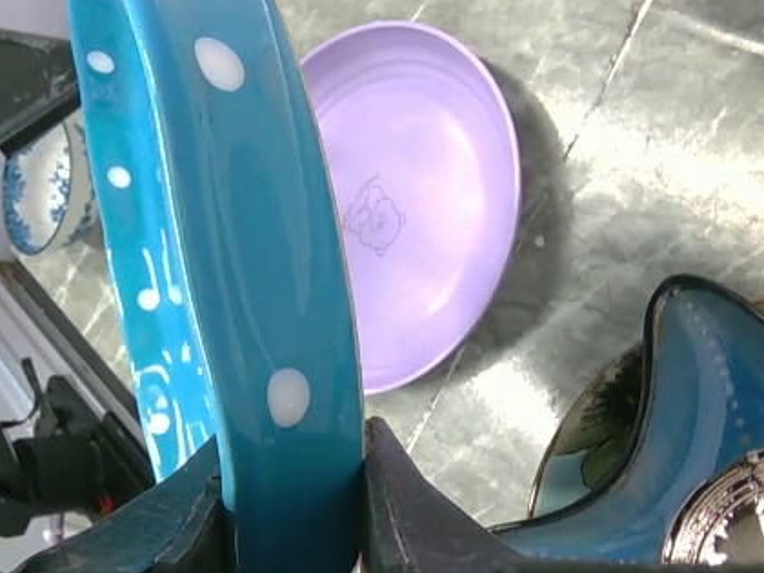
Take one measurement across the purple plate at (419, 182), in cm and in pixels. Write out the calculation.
Real size ≈ 17.4 cm
Edges: (394, 20), (457, 347)
Apparent size = sqrt((457 - 394)^2 + (347 - 20)^2) = 333 px
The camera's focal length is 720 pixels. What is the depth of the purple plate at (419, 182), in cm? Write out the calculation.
Distance from the camera = focal length * real size / apparent size = 720 * 17.4 / 333 = 37.6 cm
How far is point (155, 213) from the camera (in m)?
0.22
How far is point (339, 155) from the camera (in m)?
0.43
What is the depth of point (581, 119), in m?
0.33
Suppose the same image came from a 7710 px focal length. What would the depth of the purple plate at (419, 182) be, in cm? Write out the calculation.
Distance from the camera = focal length * real size / apparent size = 7710 * 17.4 / 333 = 402.9 cm
